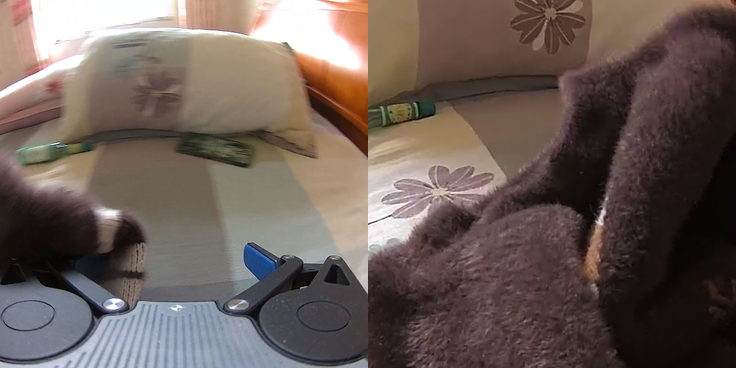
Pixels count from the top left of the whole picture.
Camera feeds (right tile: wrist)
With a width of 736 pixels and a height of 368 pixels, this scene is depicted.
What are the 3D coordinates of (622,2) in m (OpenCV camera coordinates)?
(0.105, -0.260, 0.668)

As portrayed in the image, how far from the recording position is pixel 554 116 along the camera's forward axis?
61.2cm

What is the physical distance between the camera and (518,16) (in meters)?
0.62

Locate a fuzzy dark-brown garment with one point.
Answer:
(511, 329)

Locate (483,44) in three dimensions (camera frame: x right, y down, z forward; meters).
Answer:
(-0.083, -0.182, 0.621)

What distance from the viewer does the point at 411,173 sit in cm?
49.5

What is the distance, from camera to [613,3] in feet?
2.18

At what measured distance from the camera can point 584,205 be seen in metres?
0.21

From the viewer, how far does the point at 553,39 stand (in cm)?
64.7

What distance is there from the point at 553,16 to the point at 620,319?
0.54 metres

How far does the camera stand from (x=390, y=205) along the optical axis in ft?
1.46

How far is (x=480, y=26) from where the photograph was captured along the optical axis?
61.3 centimetres
